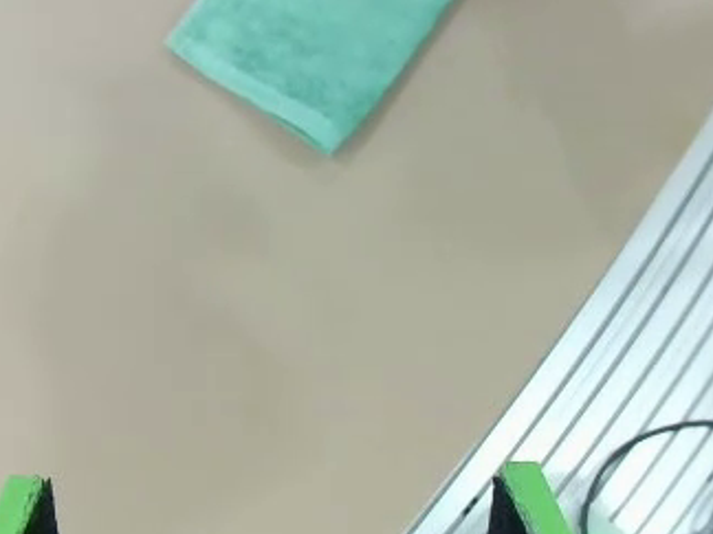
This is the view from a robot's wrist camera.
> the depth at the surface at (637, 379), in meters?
0.722 meters
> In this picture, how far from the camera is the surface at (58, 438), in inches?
23.9 inches
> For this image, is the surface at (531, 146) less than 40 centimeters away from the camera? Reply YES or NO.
NO
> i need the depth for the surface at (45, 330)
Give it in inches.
24.2 inches
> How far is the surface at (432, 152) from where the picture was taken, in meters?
0.611 meters
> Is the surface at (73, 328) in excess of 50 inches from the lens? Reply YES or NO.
NO
